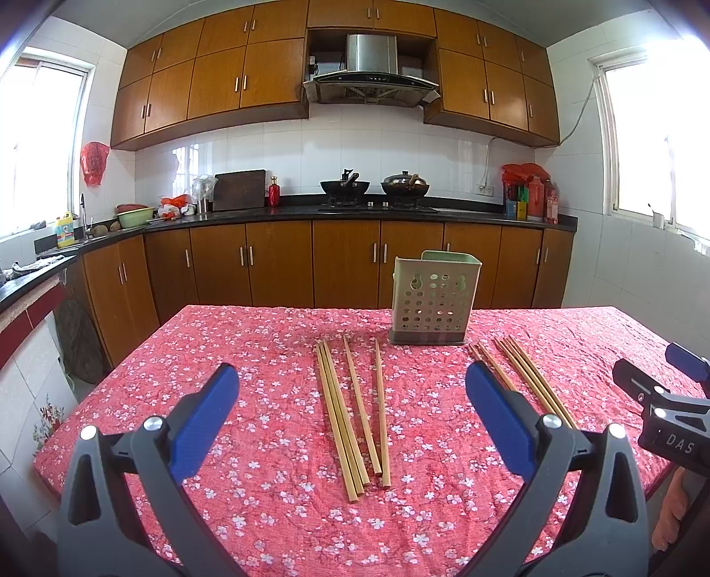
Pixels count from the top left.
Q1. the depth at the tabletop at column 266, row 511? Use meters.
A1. approximately 0.17 metres

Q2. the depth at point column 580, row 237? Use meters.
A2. approximately 1.53 metres

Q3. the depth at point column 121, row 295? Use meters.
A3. approximately 1.18 metres

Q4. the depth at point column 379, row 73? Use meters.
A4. approximately 1.28 metres

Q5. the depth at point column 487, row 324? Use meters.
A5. approximately 0.51 metres

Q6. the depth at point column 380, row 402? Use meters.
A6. approximately 0.30 metres

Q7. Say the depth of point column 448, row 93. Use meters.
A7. approximately 1.42 metres

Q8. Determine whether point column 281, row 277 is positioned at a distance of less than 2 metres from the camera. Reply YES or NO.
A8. YES

